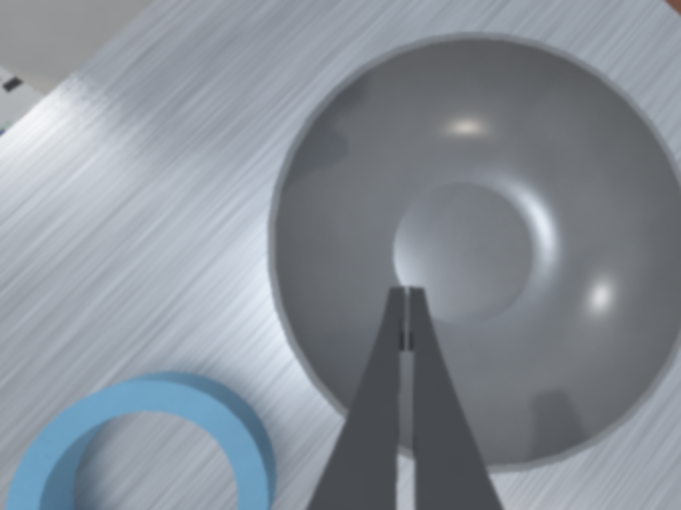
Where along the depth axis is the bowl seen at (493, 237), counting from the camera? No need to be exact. 0.23 m
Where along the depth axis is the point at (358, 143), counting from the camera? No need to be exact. 0.22 m
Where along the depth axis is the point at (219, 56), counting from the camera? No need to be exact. 0.25 m
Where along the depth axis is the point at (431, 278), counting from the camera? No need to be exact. 0.23 m
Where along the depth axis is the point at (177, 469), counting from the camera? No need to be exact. 0.23 m
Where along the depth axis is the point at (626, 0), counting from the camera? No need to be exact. 0.25 m
